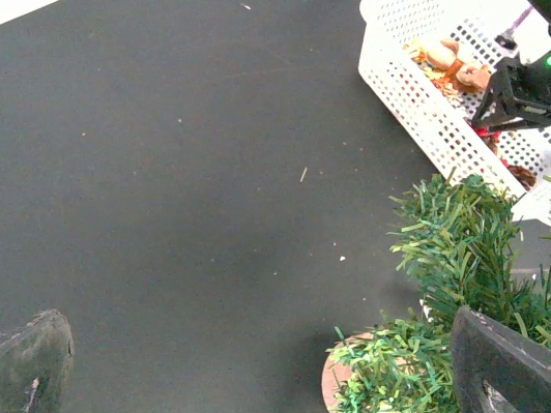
Distance from camera to point (120, 324): does it exceed 20 cm? Yes
how far point (396, 70) from point (203, 405)
[cm] 42.2 cm
how far is point (99, 318) from point (233, 205) in real life
[cm] 17.2 cm
How much distance separates the camera from point (203, 405)? [cm] 35.9 cm
